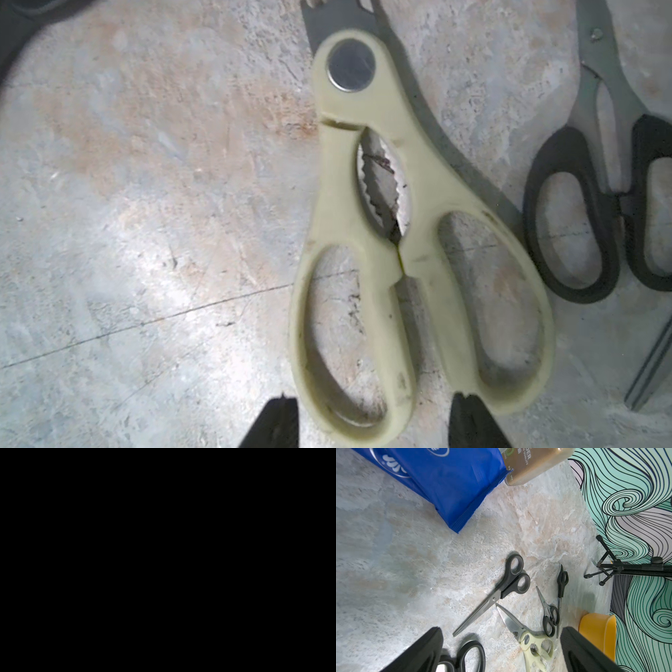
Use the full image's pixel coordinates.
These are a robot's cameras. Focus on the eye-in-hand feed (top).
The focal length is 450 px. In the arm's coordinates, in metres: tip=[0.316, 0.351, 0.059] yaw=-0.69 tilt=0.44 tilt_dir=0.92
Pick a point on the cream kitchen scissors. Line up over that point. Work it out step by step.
Cream kitchen scissors: at (379, 158)
Going straight down, the gripper lands at: (371, 322)
Gap right in the picture ≈ 0.002 m
Gap up in the picture ≈ 0.051 m
Picture right, in the arm's axes = (cos(yaw), sin(yaw)) = (cos(-0.69), sin(-0.69)) = (0.771, -0.637)
Picture up, in the arm's axes = (-sin(yaw), cos(yaw)) = (0.637, 0.771)
Move = gap right × picture right + gap up × picture up = 0.002 × (0.771, -0.637) + 0.051 × (0.637, 0.771) = (0.034, 0.038) m
New position = tip + move = (0.316, 0.351) + (0.034, 0.038) = (0.350, 0.389) m
Length of the move = √(0.034² + 0.038²) = 0.051 m
Lined up already (within 0.02 m)? 0.051 ≥ 0.02, so no
